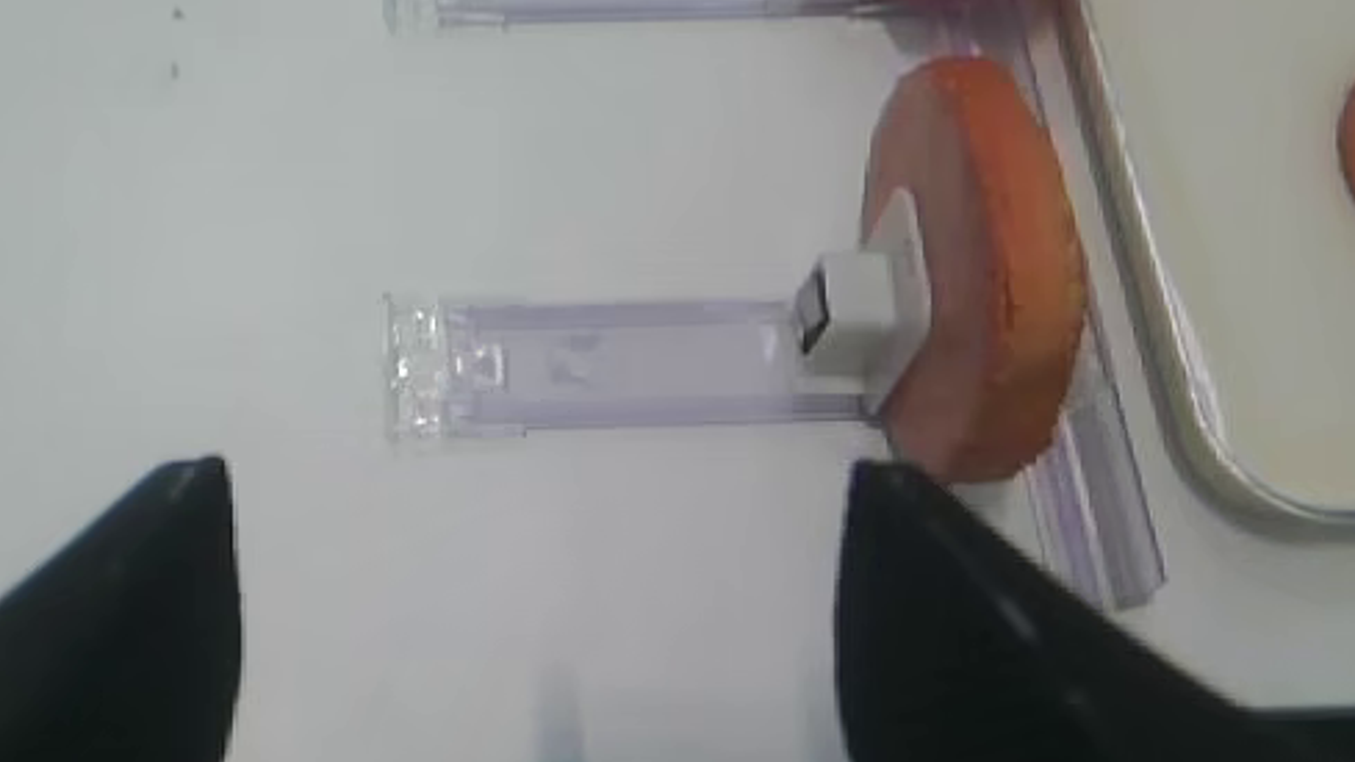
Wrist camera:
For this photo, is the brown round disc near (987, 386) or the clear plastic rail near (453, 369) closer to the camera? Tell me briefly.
Closer: the brown round disc
